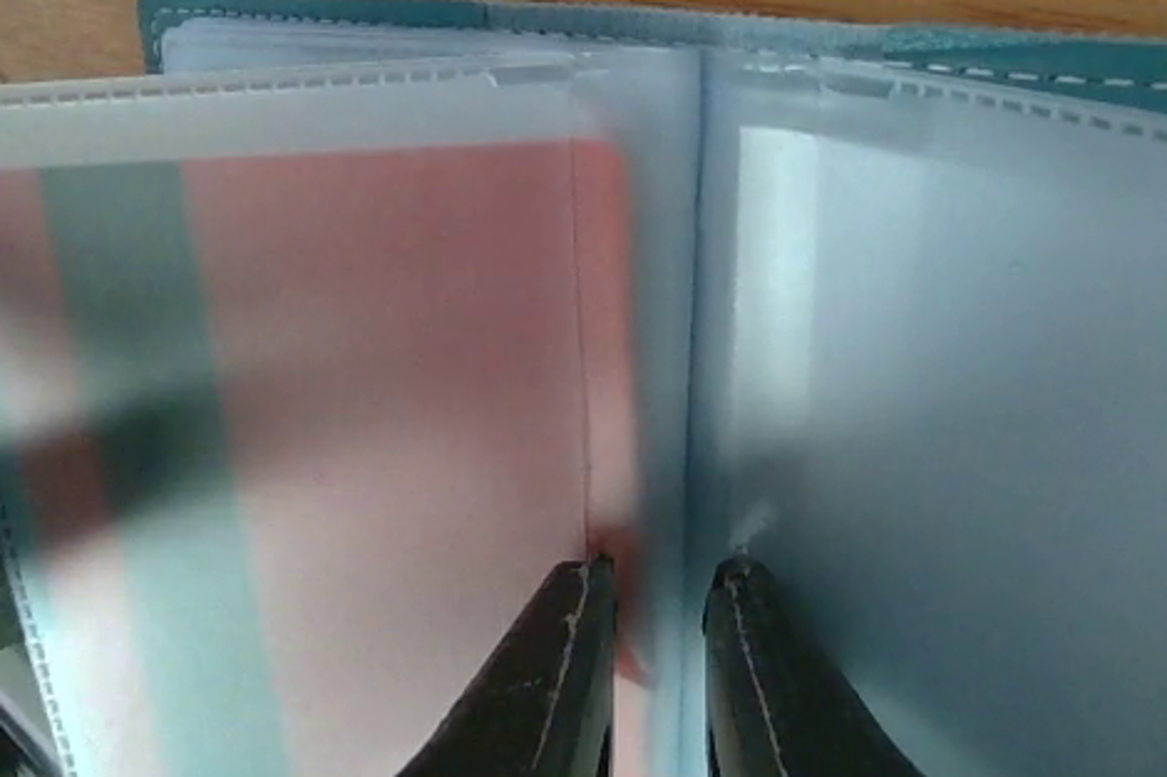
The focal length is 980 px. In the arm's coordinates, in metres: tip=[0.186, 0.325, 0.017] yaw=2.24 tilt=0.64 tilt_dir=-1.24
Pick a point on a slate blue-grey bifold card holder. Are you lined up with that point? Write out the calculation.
Slate blue-grey bifold card holder: pixel (1044, 343)
Spot straight below the gripper: (659, 614)
Offset right in the image ≈ 0.033 m
Offset up in the image ≈ 0.034 m
Image right, in the arm's axes = (cos(yaw), sin(yaw)) = (cos(2.24), sin(2.24)) = (-0.620, 0.784)
Image up, in the arm's axes = (-sin(yaw), cos(yaw)) = (-0.784, -0.620)
Move = offset right * image right + offset up * image up = 0.033 * (-0.620, 0.784) + 0.034 * (-0.784, -0.620) = (-0.047, 0.005) m
New position = tip + move = (0.186, 0.325) + (-0.047, 0.005) = (0.139, 0.330) m
Distance to move = sqrt((-0.047)^2 + 0.005^2) = 0.047 m
Lined up (within 0.02 m)? 0.047 >= 0.02, so no
